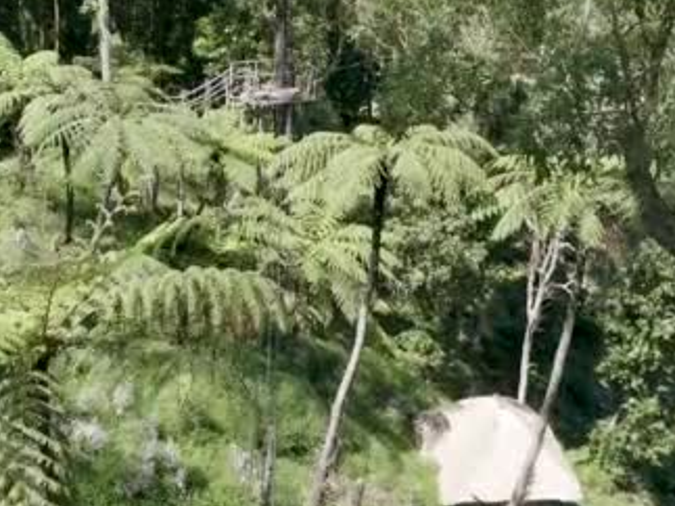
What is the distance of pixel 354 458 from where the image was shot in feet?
49.3

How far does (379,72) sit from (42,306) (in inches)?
893

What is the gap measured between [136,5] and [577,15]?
1705cm

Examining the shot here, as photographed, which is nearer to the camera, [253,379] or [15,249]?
[15,249]

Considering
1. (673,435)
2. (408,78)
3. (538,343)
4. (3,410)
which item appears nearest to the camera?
(3,410)

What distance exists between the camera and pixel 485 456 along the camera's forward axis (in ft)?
52.8

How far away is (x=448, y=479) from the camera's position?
1584cm

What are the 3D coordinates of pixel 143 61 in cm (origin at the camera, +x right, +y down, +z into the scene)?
(-460, -454, 2378)

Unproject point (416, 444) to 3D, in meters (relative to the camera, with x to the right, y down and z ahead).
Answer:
(1.25, 3.06, 16.58)

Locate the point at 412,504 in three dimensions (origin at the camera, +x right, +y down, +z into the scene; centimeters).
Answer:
(105, 358, 1472)

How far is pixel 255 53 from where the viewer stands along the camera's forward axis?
2609cm

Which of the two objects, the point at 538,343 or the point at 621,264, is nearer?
the point at 621,264

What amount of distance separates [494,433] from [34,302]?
41.1 feet

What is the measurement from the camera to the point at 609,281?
877 inches

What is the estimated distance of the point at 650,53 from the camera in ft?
14.2

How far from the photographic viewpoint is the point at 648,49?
4.43m

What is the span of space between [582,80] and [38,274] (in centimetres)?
304

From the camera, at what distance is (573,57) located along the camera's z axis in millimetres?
5695

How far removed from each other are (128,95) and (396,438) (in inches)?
297

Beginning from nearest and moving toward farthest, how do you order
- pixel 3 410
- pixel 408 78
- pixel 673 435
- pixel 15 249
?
1. pixel 3 410
2. pixel 15 249
3. pixel 408 78
4. pixel 673 435

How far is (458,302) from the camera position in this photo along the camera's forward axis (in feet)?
68.4

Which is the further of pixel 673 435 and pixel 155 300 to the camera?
pixel 673 435

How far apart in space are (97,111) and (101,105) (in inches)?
6.5
